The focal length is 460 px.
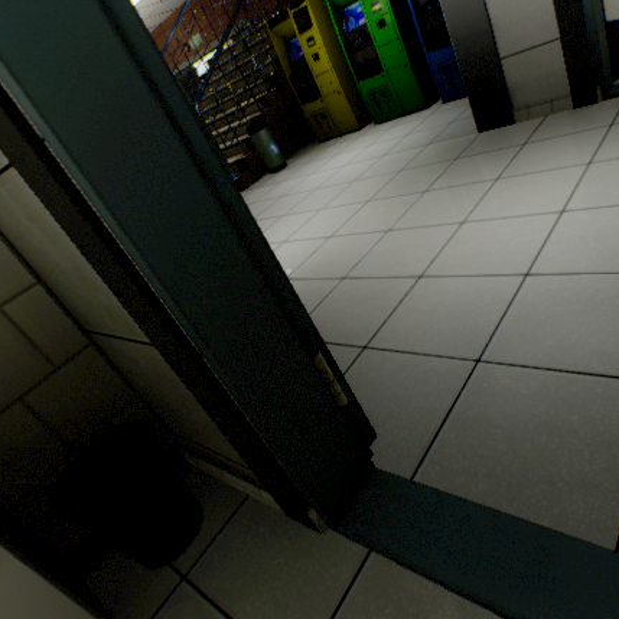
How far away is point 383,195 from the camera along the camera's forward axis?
3366 millimetres

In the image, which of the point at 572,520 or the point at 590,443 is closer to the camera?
the point at 572,520

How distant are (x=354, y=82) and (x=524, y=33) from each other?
3.07 metres

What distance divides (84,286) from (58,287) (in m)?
0.23

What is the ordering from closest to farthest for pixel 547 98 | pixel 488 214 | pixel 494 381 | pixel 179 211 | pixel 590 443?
pixel 179 211 < pixel 590 443 < pixel 494 381 < pixel 488 214 < pixel 547 98

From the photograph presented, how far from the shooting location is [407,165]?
3709 millimetres

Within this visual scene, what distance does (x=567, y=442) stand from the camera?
115 cm

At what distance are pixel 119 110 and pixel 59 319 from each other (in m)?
0.91

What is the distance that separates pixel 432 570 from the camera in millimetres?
1037

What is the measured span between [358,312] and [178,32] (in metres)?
12.5

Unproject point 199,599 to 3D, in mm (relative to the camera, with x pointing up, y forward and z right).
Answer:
(-789, 1304, -294)

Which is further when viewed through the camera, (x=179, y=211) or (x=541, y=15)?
(x=541, y=15)

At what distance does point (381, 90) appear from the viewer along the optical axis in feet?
17.3

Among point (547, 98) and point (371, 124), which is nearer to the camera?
point (547, 98)

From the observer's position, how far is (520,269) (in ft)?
6.04

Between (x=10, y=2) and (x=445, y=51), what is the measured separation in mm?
4786

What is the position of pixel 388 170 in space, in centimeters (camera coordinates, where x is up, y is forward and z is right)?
(117, 381, 68)

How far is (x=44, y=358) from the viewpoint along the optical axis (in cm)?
148

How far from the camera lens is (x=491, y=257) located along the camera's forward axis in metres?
2.01

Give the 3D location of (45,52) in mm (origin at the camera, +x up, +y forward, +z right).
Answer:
(409, 744, -417)

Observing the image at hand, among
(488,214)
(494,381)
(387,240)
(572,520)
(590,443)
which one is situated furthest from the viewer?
(387,240)

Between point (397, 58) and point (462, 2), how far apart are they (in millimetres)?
1969

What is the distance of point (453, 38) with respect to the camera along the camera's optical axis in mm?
3219
